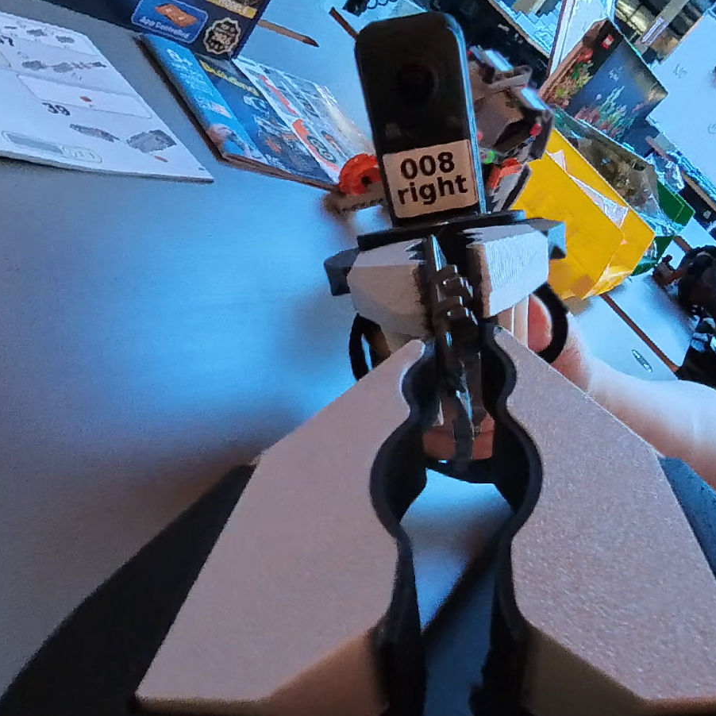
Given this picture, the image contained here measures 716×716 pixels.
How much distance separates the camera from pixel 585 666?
0.062m

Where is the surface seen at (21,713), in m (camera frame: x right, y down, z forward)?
(-0.032, 0.036, 0.068)

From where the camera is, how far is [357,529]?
84 mm

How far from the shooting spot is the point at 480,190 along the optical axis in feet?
0.971

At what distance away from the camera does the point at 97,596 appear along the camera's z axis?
3.15 inches

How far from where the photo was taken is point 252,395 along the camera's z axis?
11.67 inches

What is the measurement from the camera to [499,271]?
0.166 metres

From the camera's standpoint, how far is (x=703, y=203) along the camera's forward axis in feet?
11.683

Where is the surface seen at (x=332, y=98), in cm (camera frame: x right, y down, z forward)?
(-1.6, -25.4, 66.8)

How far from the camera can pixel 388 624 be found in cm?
7.1

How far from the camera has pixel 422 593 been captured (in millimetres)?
267
